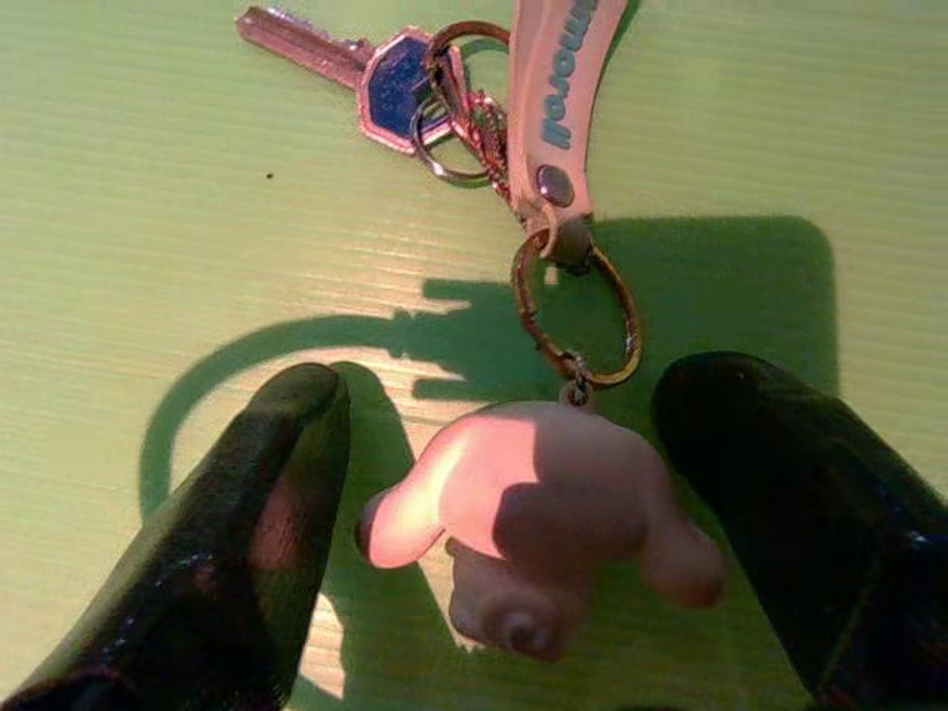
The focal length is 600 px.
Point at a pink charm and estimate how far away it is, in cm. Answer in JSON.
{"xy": [539, 519], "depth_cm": 8.1}
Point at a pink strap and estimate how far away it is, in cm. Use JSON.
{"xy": [553, 74], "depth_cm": 9.6}
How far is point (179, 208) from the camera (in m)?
0.11
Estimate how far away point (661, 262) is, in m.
0.11
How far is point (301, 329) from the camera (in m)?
0.11
